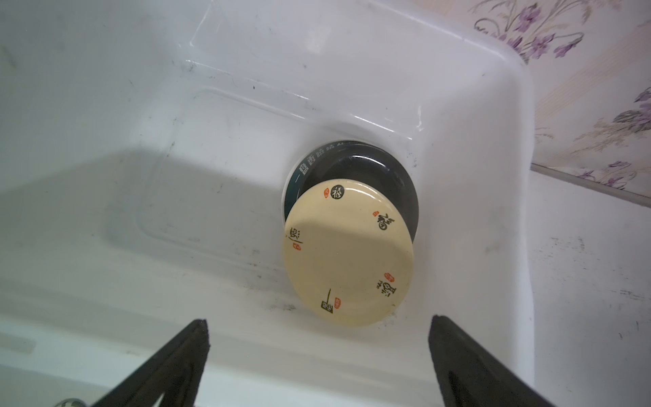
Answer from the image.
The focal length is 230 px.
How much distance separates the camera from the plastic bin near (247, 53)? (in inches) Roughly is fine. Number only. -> 11
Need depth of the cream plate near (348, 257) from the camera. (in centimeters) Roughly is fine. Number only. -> 24
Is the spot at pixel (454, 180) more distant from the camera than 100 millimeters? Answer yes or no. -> Yes.
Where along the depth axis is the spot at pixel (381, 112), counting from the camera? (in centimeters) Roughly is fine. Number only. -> 32
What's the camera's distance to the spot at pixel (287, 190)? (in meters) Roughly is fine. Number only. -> 0.28
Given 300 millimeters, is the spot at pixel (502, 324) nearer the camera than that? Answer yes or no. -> Yes.
